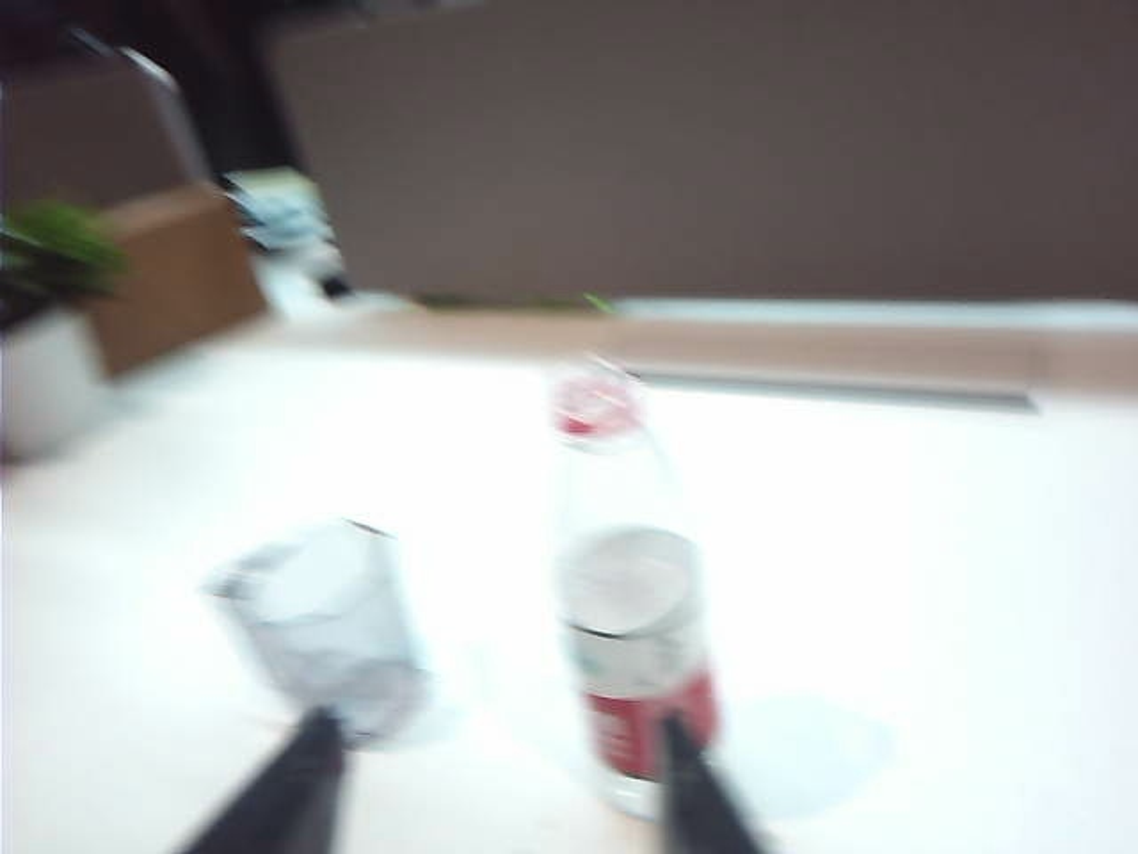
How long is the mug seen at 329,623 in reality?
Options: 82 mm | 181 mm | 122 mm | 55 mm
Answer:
122 mm
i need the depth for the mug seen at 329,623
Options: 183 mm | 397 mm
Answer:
397 mm
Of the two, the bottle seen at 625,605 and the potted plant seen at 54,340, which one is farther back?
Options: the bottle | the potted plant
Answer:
the potted plant
